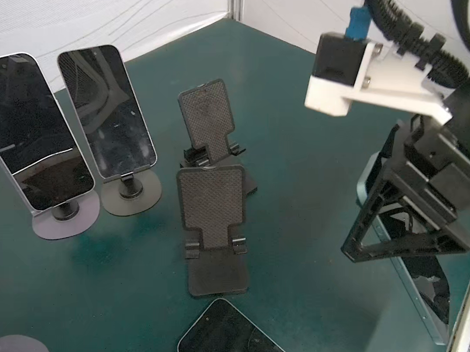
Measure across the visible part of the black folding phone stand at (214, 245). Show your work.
Physical size ≈ 13.7 cm
Edge pixels: (210, 167), (218, 293)
Apparent size = √((218 − 210)² + (293 − 167)²) = 126 px
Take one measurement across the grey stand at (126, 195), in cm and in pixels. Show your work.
Physical size ≈ 8.3 cm
Edge pixels: (102, 204), (160, 184)
Apparent size = √((160 − 102)² + (204 − 184)²) = 61 px
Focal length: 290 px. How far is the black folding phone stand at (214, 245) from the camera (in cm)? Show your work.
Depth = focal length × physical size / apparent size = 290 × 13.7 / 126 = 31.5 cm
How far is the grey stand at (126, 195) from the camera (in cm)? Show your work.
Depth = focal length × physical size / apparent size = 290 × 8.3 / 61 = 39.5 cm
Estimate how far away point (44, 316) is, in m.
0.316
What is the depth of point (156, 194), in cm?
42.2
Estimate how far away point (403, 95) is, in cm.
18.7
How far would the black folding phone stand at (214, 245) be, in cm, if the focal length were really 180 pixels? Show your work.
Depth = focal length × physical size / apparent size = 180 × 13.7 / 126 = 19.6 cm
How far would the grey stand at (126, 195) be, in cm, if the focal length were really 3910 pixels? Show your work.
Depth = focal length × physical size / apparent size = 3910 × 8.3 / 61 = 532.0 cm
